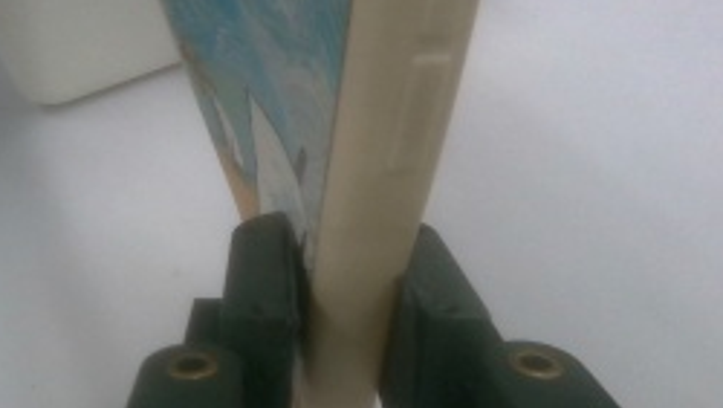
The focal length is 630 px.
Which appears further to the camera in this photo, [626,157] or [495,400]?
[626,157]

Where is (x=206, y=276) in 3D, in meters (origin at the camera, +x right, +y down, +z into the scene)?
(-0.056, 0.026, 0.220)

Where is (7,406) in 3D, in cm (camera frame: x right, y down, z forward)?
(-11.2, 6.4, 18.3)

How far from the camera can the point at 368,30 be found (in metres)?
0.062

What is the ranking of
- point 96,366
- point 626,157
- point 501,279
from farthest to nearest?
point 626,157 → point 501,279 → point 96,366

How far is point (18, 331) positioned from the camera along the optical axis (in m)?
0.201

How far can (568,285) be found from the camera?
0.225 metres

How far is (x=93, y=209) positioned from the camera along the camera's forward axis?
0.785ft

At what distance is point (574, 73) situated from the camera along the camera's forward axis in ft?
1.000

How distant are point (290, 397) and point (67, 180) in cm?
20.9

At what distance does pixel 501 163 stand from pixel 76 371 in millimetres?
179

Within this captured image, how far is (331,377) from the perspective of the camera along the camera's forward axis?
0.090 m

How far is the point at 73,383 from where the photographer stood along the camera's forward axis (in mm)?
190

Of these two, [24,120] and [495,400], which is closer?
[495,400]

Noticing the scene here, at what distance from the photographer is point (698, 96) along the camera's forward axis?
29.6cm

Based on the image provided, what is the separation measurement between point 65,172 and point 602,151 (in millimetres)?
222

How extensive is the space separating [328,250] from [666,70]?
0.277 m

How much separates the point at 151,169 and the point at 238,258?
0.596 feet

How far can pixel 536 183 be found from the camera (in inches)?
10.11

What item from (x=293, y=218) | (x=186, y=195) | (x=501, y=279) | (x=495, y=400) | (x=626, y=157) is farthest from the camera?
(x=626, y=157)

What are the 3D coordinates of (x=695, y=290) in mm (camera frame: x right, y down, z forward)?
(110, 29, 225)

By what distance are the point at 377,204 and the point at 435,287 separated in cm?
1.5

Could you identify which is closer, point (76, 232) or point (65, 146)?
point (76, 232)
